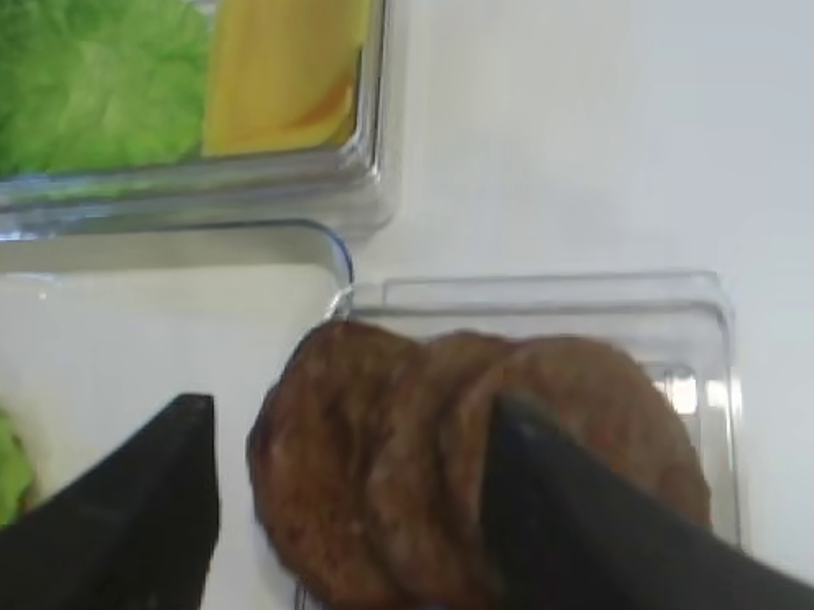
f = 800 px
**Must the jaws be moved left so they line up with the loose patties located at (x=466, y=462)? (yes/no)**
no

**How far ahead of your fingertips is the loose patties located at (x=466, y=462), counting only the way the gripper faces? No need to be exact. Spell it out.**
eleven centimetres

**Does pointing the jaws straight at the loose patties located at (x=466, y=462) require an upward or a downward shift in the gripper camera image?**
down

